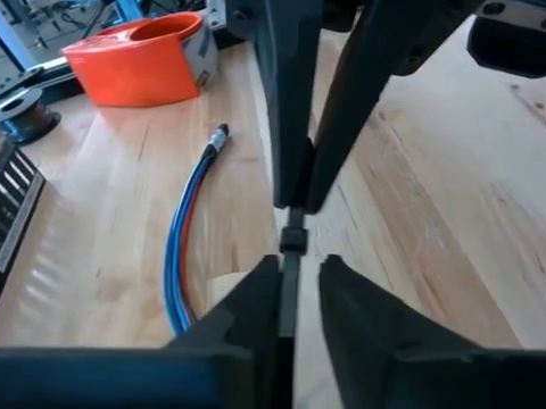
The camera is separated from the surface at (x=512, y=345) by 146 millimeters.
The camera is separated from the surface at (x=100, y=138) by 363 millimeters.
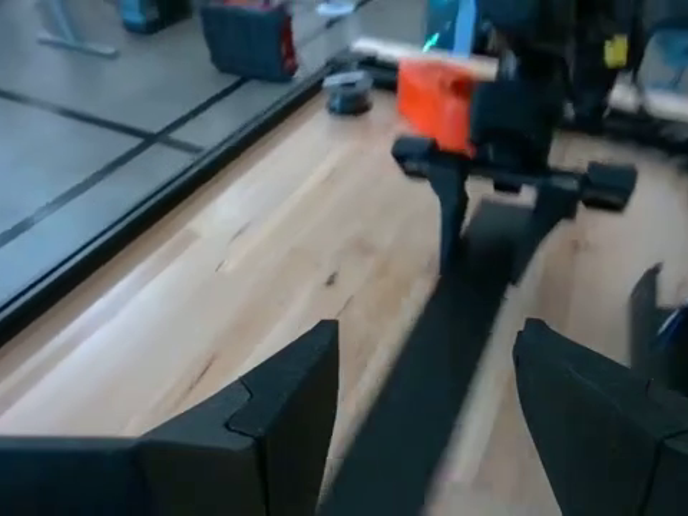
The camera is separated from the surface at (x=460, y=452) by 306 millimeters.
The camera is separated from the surface at (x=121, y=45) by 3570 millimeters.
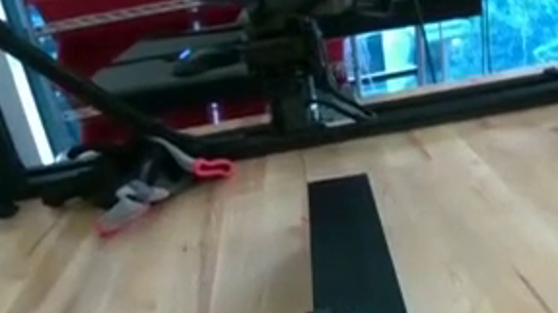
The camera is separated from the surface at (x=265, y=32) by 710 millimeters.
The camera is separated from the surface at (x=210, y=104) by 1129 millimeters.
